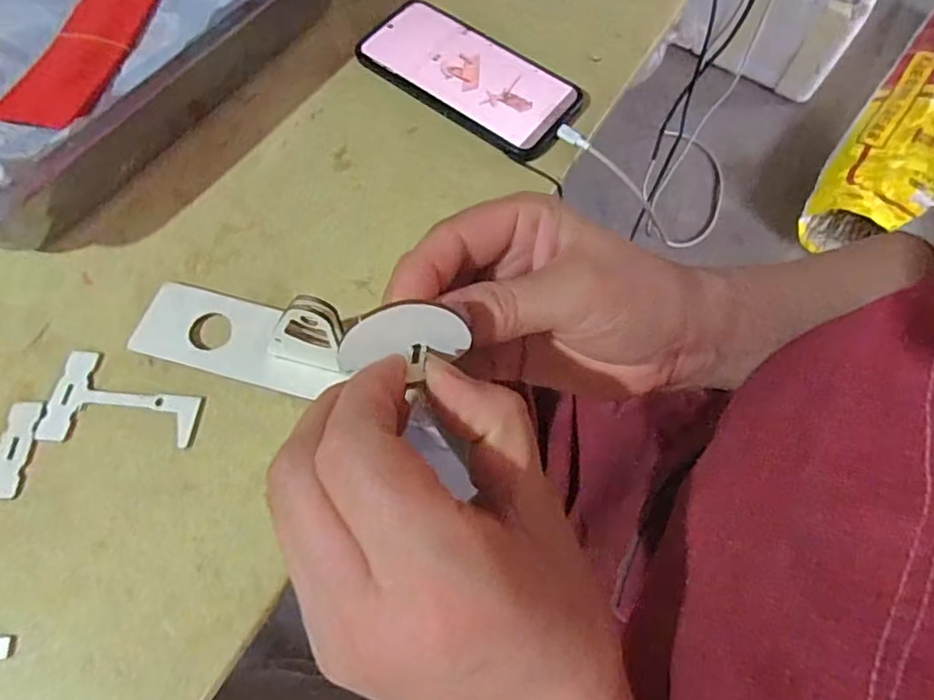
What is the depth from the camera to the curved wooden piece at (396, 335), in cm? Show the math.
Opposite edges: (338, 349), (470, 331)
True span across the line of sight ≈ 4.5 cm
Span in pixels = sqrt((470 - 338)^2 + (349 - 331)^2) = 133 px
Focal length ≈ 630 px
Distance from the camera = focal length * true span / span in pixels = 630 * 4.5 / 133 = 21.3 cm
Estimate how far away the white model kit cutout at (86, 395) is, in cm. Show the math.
Opposite edges: (43, 403), (200, 412)
True span across the line of sight ≈ 8.5 cm
Span in pixels = sqrt((200 - 43)^2 + (412 - 403)^2) = 157 px
Distance from the camera = focal length * true span / span in pixels = 630 * 8.5 / 157 = 34.1 cm
